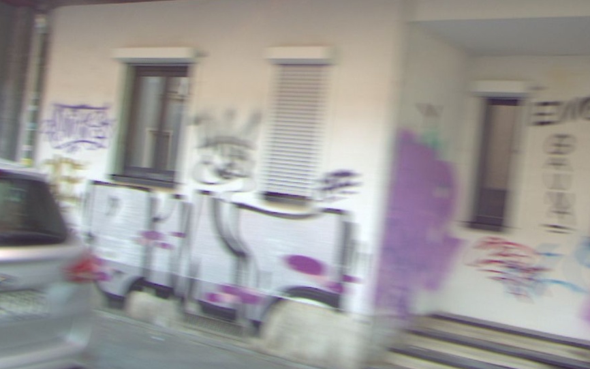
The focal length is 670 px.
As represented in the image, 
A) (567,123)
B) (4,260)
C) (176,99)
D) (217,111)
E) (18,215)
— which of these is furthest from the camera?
(176,99)

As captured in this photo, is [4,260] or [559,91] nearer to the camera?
[4,260]

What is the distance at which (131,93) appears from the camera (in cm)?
818

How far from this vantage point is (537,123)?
6390 mm

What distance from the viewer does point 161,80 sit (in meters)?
8.33

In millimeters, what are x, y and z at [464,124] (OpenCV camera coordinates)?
(1739, -591, 6747)

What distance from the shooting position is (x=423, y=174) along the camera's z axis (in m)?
6.38

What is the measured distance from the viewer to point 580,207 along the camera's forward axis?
20.0 feet

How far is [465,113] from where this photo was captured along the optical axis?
266 inches

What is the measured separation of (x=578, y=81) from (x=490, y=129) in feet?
3.26

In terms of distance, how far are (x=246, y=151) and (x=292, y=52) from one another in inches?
41.9

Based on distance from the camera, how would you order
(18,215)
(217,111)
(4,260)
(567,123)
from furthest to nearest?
(217,111) → (567,123) → (18,215) → (4,260)

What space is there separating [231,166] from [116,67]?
220cm

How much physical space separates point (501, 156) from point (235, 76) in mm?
5218

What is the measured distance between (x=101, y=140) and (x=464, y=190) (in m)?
4.26

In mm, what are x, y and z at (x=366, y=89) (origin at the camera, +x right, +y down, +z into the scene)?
(673, -845, 6226)

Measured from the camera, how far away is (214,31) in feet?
24.2

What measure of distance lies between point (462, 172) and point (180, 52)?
3.22 meters

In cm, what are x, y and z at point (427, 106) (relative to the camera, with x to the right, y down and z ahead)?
(126, -71, 632)

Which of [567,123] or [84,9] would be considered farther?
[84,9]

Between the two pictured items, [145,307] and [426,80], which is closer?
[426,80]

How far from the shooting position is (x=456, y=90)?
6.61 m

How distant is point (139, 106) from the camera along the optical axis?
8.14 metres
